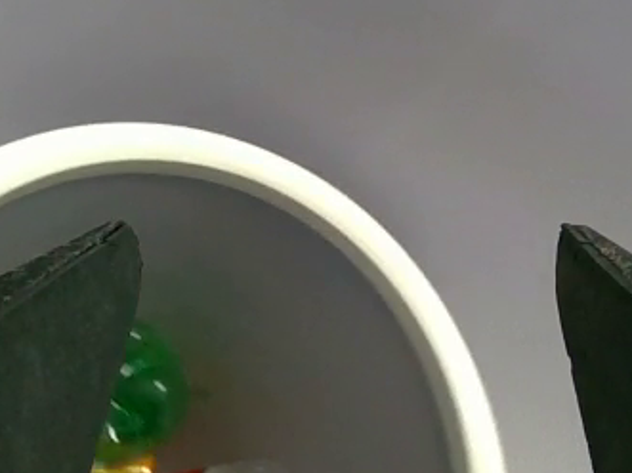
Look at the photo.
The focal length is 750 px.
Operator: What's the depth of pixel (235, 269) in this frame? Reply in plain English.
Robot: The depth is 37.4 cm.
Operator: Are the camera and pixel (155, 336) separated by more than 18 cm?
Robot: yes
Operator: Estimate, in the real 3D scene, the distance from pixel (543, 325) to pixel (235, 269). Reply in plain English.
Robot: Just about 19.9 cm.
